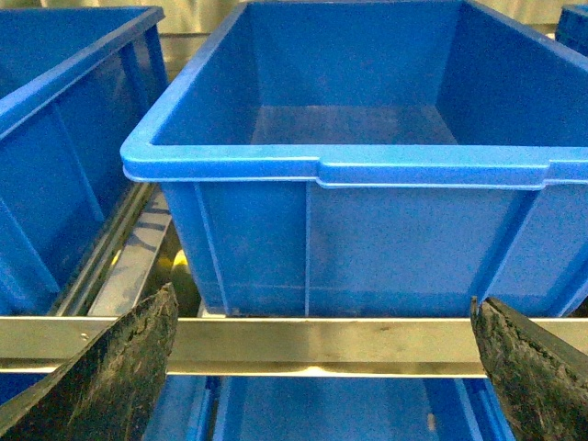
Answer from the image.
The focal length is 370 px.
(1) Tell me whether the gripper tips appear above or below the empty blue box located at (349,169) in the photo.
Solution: below
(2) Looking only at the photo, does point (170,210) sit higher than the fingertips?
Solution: yes
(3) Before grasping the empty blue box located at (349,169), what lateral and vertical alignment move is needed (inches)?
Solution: right by 0.8; up by 0.0
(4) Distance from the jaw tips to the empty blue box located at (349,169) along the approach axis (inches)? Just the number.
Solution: 4.0
